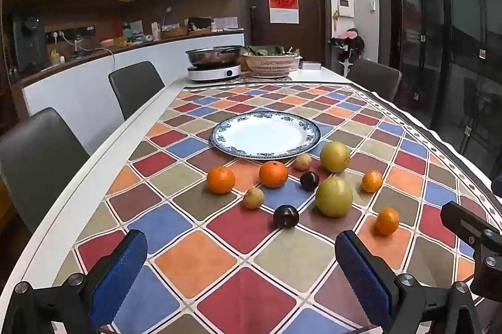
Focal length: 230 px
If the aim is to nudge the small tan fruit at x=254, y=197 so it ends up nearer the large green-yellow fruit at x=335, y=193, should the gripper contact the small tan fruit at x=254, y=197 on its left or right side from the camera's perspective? left
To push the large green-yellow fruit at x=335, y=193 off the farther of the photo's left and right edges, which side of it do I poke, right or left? right
